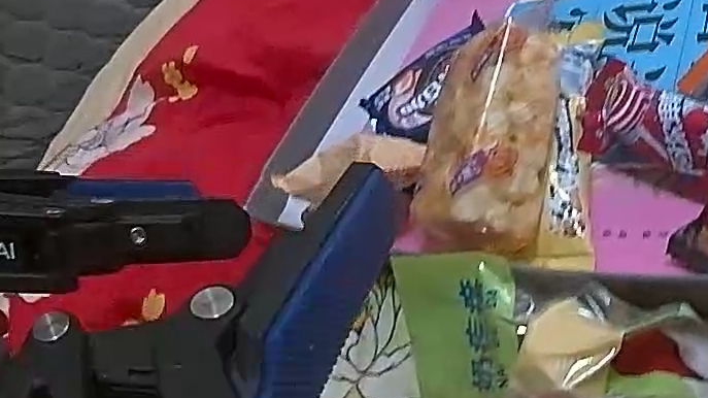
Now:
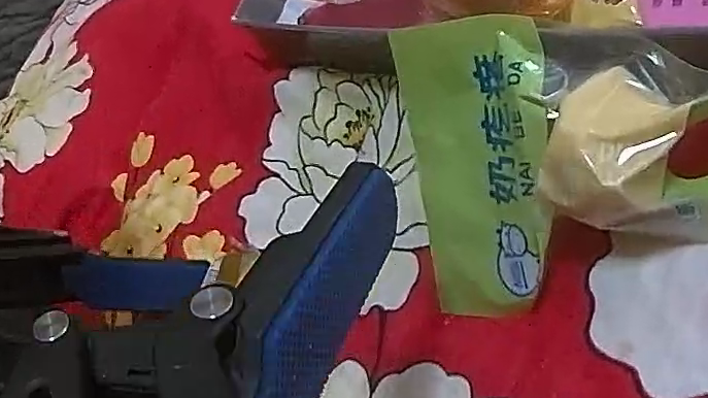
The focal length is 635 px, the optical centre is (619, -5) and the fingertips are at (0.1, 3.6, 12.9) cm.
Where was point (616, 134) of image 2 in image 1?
[569, 351]
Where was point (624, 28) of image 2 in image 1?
[576, 268]
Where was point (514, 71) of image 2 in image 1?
[491, 296]
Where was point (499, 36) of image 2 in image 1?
[479, 268]
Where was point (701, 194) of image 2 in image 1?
[635, 391]
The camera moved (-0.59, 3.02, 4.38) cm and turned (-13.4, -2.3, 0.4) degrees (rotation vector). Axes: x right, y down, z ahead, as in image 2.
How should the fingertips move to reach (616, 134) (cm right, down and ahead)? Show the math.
Same point in image 1: (569, 351)
Lens distortion: too large to triangulate
Depth by eye ≈ 12.4 cm
Right of the camera = (x - centre x) * depth / focal length = (616 - 619) * 12.4 / 635 = -0.1 cm
Down from the camera = (y - centre y) * depth / focal length = (134 - (-5)) * 12.4 / 635 = 2.7 cm
Offset = (right, down, depth) - fingertips = (-0.1, 2.7, 12.4) - (0.1, 3.6, 12.9) = (-0.2, -0.9, -0.5) cm
Between the fingers? yes
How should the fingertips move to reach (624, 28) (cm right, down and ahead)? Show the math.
Same point in image 1: (576, 268)
Lens distortion: too large to triangulate
Depth by eye ≈ 13.9 cm
Right of the camera = (x - centre x) * depth / focal length = (624 - 619) * 13.9 / 635 = 0.1 cm
Down from the camera = (y - centre y) * depth / focal length = (28 - (-5)) * 13.9 / 635 = 0.7 cm
Offset = (right, down, depth) - fingertips = (0.1, 0.7, 13.9) - (0.1, 3.6, 12.9) = (0.0, -2.9, 1.0) cm
Between the fingers? no
